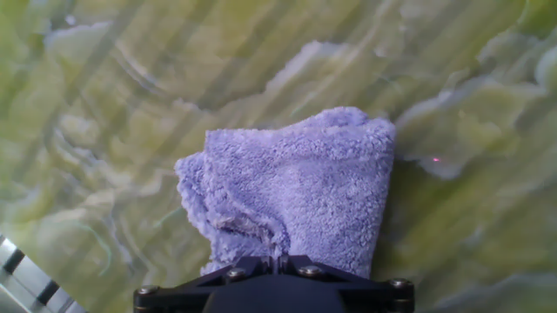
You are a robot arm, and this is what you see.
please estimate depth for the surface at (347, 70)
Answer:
approximately 253 millimeters
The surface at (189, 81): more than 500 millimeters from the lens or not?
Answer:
no
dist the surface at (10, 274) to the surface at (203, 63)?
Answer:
approximately 255 millimeters
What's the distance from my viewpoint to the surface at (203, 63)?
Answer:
approximately 270 millimeters
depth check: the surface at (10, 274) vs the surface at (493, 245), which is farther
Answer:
the surface at (10, 274)
